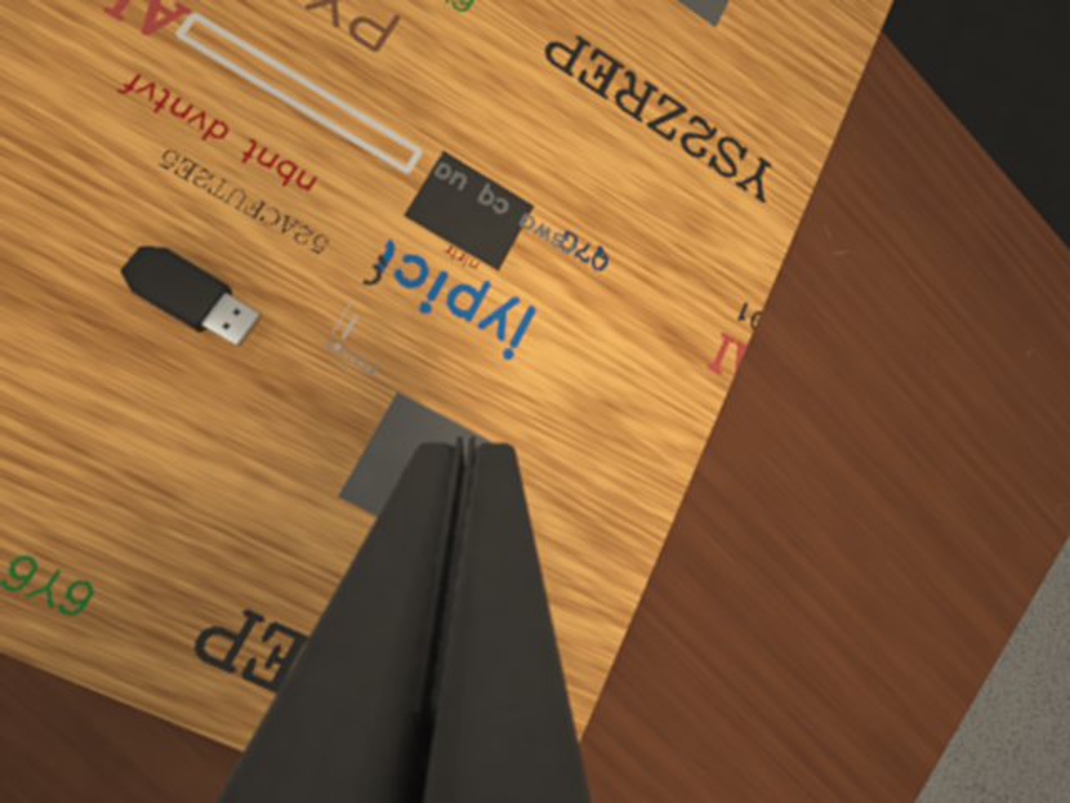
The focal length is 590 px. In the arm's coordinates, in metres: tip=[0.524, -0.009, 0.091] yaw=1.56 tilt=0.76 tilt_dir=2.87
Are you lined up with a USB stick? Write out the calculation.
USB stick: pixel (188, 293)
Spot straight below the gripper: (427, 477)
Gap right in the picture ≈ -0.073 m
Gap up in the picture ≈ 0.054 m
Picture right, in the arm's axes = (cos(yaw), sin(yaw)) = (cos(1.56), sin(1.56)) = (0.011, 1.000)
Picture up, in the arm's axes = (-sin(yaw), cos(yaw)) = (-1.000, 0.011)
Move = gap right · picture right + gap up · picture up = -0.073 · (0.011, 1.000) + 0.054 · (-1.000, 0.011) = (-0.055, -0.072) m
Goal = tip + move = (0.524, -0.009) + (-0.055, -0.072) = (0.469, -0.081) m
Distance to move = √((-0.055)² + (-0.072)²) = 0.091 m
Lined up (within 0.02 m)? 0.091 ≥ 0.02, so no
